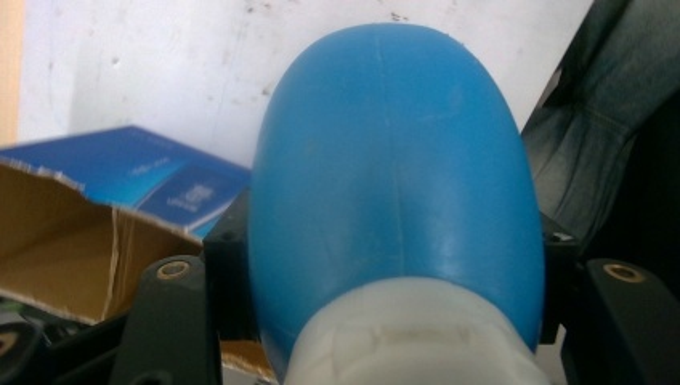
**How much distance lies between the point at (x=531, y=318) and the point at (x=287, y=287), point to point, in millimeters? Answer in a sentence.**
A string stretched from the point at (x=531, y=318) to the point at (x=287, y=287) would measure 50 mm.

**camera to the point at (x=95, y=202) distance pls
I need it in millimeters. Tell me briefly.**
The point at (x=95, y=202) sits 361 mm from the camera.

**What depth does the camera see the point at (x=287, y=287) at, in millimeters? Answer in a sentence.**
The camera is separated from the point at (x=287, y=287) by 69 mm.

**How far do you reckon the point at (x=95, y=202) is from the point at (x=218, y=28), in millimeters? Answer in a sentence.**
The straight-line distance between the point at (x=95, y=202) and the point at (x=218, y=28) is 221 mm.

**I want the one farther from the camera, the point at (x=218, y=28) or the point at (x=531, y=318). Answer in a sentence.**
Seen from the camera, of the point at (x=218, y=28) and the point at (x=531, y=318) the further one is the point at (x=218, y=28).

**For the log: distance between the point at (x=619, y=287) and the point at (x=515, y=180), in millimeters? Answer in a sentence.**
The distance of the point at (x=619, y=287) from the point at (x=515, y=180) is about 28 mm.

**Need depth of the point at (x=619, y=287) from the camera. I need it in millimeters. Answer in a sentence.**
Relative to the camera, the point at (x=619, y=287) sits at a depth of 67 mm.

